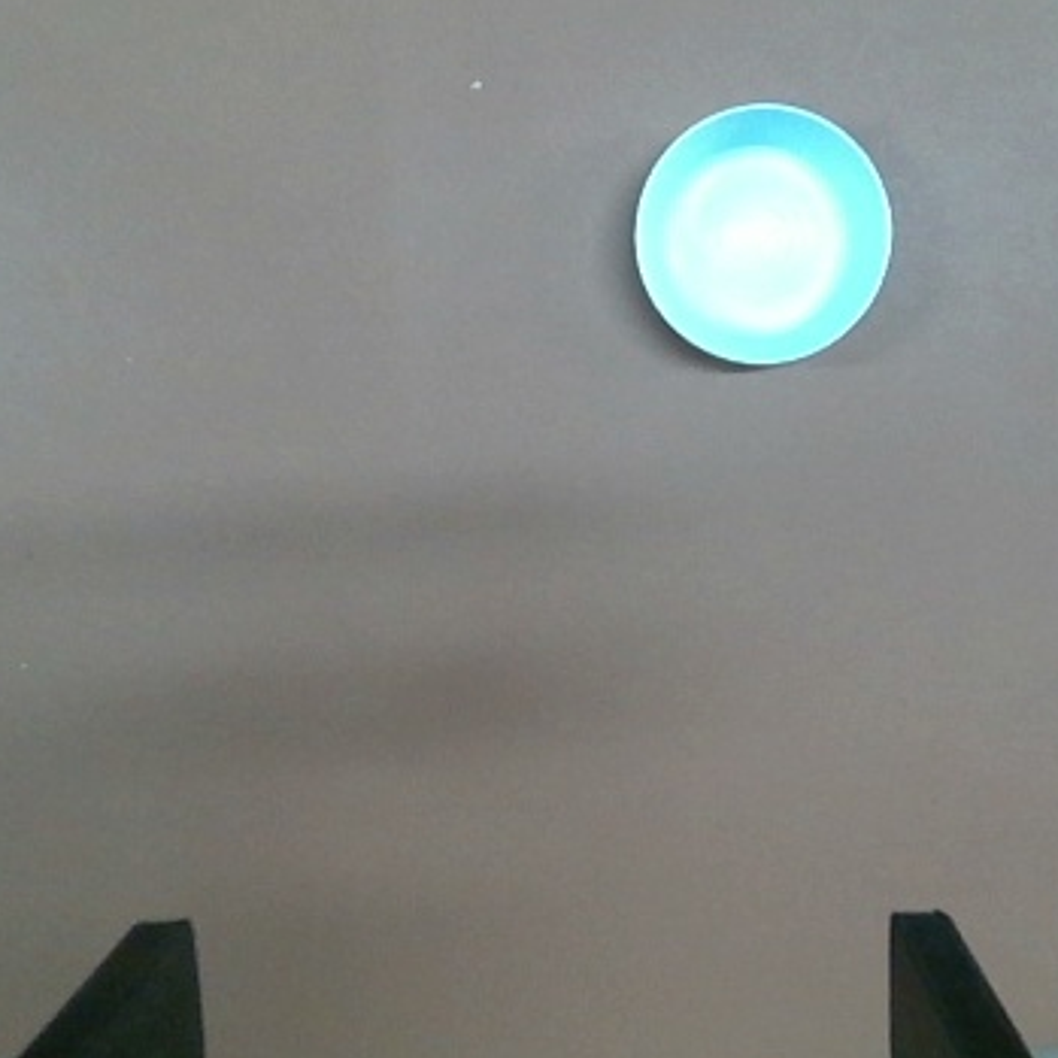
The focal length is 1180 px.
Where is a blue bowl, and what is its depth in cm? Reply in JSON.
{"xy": [768, 213], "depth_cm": 58.5}
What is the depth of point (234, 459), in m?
0.61
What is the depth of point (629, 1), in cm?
57.4
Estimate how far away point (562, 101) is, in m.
0.58
